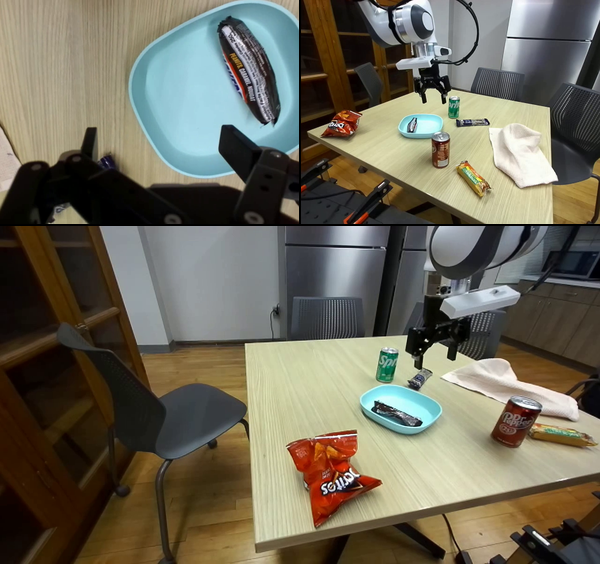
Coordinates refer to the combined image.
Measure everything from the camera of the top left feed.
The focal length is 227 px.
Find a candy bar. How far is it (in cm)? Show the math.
Location: (250, 72)
Opposite edges: (227, 16), (273, 125)
Span in the image = √((273 - 227)² + (125 - 16)²) = 118 px
True span ≈ 13.0 cm
Distance = focal length × true span / span in the image = 227 × 13.0 / 118 = 25.0 cm
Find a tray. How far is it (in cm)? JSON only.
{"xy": [179, 93], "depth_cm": 28.5}
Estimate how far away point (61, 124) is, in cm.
32.7
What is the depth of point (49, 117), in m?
0.33
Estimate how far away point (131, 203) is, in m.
0.08
